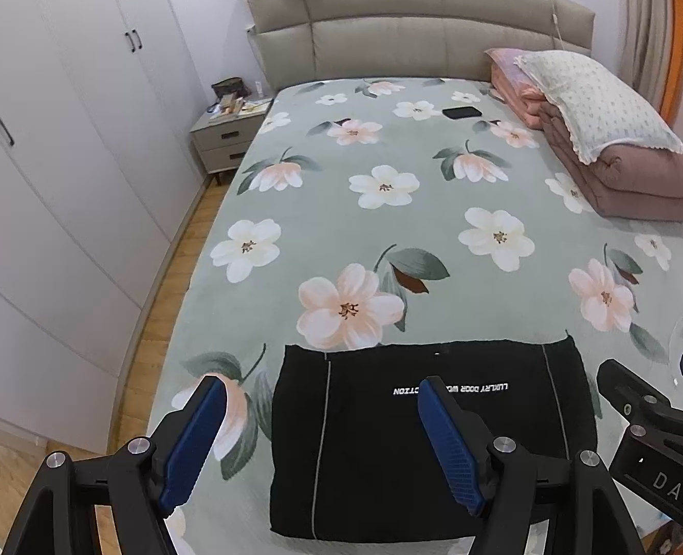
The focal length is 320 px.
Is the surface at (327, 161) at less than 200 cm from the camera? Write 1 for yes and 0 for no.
1
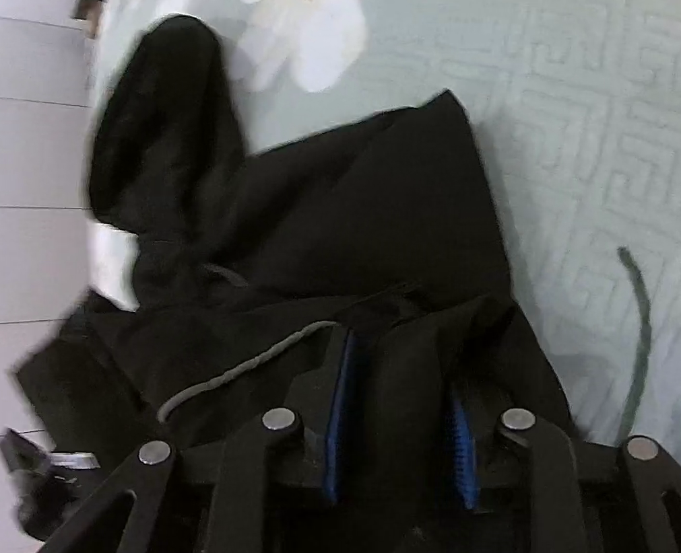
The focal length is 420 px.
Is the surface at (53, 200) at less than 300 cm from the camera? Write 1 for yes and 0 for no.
1
